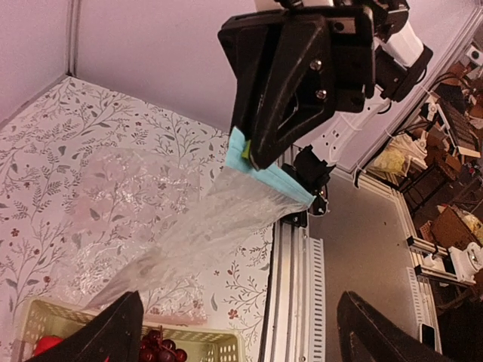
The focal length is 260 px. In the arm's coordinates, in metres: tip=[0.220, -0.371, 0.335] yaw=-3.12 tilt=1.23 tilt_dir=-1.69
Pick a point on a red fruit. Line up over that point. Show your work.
Red fruit: pixel (167, 343)
Spot straight below the gripper: (168, 348)
Offset right in the image ≈ 0.000 m
Offset up in the image ≈ 0.007 m
Image right, in the arm's axes = (cos(yaw), sin(yaw)) = (cos(-3.12), sin(-3.12)) = (-1.000, -0.022)
Image up, in the arm's axes = (-sin(yaw), cos(yaw)) = (0.022, -1.000)
Move = offset right × image right + offset up × image up = 0.000 × (-1.000, -0.022) + 0.007 × (0.022, -1.000) = (0.000, -0.007) m
New position = tip + move = (0.220, -0.371) + (0.000, -0.007) = (0.220, -0.378) m
Distance to move = √(0.000² + (-0.007)²) = 0.007 m
Lined up already (within 0.02 m)? 0.007 < 0.02, so yes
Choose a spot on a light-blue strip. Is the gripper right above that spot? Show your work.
Light-blue strip: pixel (277, 179)
Spot straight below the gripper: (168, 348)
Offset right in the image ≈ 0.022 m
Offset up in the image ≈ 0.074 m
Image right, in the arm's axes = (cos(yaw), sin(yaw)) = (cos(-3.12), sin(-3.12)) = (-1.000, -0.022)
Image up, in the arm's axes = (-sin(yaw), cos(yaw)) = (0.022, -1.000)
Move = offset right × image right + offset up × image up = 0.022 × (-1.000, -0.022) + 0.074 × (0.022, -1.000) = (-0.020, -0.074) m
New position = tip + move = (0.220, -0.371) + (-0.020, -0.074) = (0.200, -0.445) m
Distance to move = √((-0.020)² + (-0.074)²) = 0.077 m
Lined up (within 0.02 m)? 0.077 ≥ 0.02, so no
